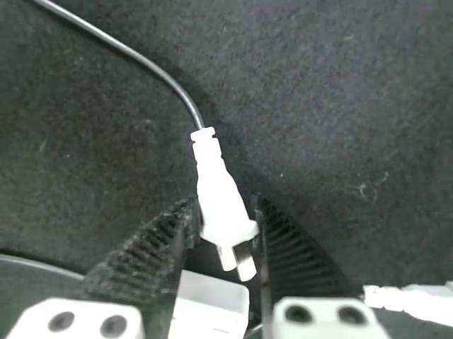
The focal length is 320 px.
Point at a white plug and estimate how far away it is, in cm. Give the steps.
Location: (211, 170)
Endpoints: (192, 149), (250, 279)
Apparent size = √((250 - 192)² + (279 - 149)²) = 142 px
Real size ≈ 5.3 cm
Distance from the camera = focal length × real size / apparent size = 320 × 5.3 / 142 = 11.9 cm
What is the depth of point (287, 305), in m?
0.078
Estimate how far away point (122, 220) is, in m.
0.130
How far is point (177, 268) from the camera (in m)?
0.099
